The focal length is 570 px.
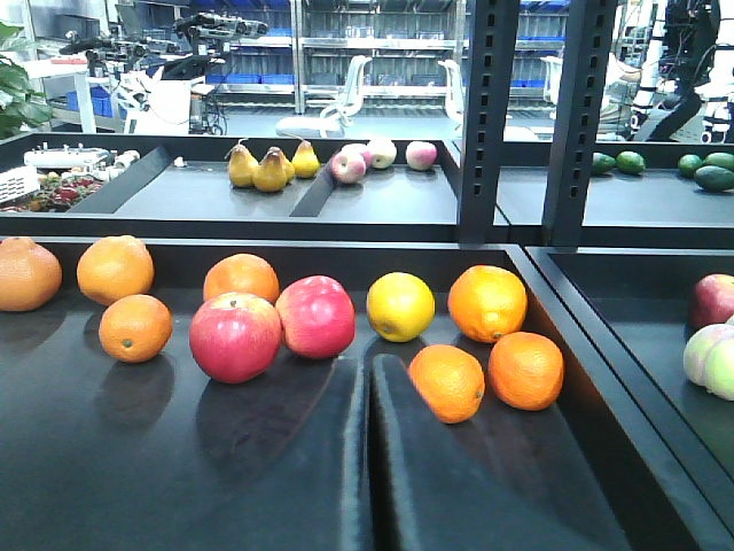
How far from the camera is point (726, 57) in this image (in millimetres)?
2157

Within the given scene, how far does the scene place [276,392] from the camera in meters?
0.594

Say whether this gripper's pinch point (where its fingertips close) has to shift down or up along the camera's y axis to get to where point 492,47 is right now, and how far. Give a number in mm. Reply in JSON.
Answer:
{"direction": "up", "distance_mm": 298}

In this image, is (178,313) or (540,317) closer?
(540,317)

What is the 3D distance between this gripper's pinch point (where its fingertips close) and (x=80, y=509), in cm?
42.5

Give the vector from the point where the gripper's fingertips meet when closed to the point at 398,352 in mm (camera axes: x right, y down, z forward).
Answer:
(39, 82, 549)

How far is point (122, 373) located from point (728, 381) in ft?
2.074

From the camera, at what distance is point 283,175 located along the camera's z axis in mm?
1285

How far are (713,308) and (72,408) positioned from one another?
73.5 centimetres

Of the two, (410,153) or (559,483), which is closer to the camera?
(559,483)

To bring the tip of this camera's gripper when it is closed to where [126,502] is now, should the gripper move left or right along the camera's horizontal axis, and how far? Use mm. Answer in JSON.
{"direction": "left", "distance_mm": 189}

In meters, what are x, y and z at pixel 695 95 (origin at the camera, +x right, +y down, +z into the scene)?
(1.334, -0.658, 2.304)

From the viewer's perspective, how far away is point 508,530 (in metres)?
0.061

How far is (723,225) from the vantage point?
0.898 metres

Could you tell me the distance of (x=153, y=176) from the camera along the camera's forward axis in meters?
1.393

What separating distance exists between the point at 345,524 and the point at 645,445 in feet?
1.428

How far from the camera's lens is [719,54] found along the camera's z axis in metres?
2.173

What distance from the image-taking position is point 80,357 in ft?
2.132

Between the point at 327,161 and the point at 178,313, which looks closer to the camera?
the point at 178,313

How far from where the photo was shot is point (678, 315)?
778 mm

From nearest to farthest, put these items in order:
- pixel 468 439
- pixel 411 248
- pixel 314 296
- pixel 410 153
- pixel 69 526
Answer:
pixel 69 526 → pixel 468 439 → pixel 314 296 → pixel 411 248 → pixel 410 153

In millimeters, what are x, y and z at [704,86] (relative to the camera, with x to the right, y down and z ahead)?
(1349, -684, 2267)

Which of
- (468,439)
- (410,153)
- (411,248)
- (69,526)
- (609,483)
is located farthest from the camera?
(410,153)

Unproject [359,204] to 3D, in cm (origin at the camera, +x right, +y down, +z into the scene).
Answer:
(-1.2, -11.6, 122.1)

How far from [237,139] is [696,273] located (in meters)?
1.151

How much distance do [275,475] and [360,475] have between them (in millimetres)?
16

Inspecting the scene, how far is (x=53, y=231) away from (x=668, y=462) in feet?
2.893
